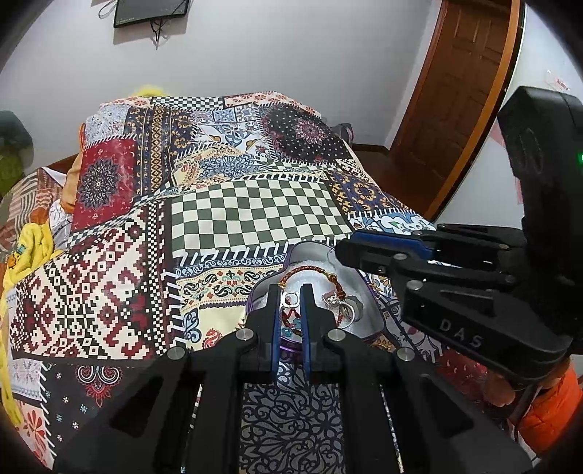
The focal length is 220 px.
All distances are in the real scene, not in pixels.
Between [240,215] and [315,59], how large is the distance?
57.89 inches

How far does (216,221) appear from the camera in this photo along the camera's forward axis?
21.4 centimetres

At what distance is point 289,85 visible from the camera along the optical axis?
4.064ft

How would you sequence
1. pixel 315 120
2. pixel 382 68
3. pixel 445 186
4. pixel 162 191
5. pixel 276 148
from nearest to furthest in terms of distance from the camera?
1. pixel 162 191
2. pixel 276 148
3. pixel 315 120
4. pixel 445 186
5. pixel 382 68

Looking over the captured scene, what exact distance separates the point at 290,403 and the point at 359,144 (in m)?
2.132

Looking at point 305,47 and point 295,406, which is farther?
point 305,47

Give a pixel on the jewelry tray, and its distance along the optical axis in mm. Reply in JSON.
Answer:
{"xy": [359, 287], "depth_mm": 175}

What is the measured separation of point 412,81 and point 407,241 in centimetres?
218.0

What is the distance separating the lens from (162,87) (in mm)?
892

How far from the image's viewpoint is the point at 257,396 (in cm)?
11.4

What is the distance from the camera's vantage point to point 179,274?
17.3 cm

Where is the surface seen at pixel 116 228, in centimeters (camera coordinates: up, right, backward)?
(0.7, -18.0, -17.6)

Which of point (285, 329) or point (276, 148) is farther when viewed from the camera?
point (276, 148)

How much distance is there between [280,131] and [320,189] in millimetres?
388

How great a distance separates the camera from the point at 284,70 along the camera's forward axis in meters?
1.139

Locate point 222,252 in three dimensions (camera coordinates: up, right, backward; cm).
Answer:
(-1.6, -6.6, -20.1)

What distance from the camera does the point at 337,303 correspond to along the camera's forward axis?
0.165 m

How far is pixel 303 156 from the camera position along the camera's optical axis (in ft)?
1.874
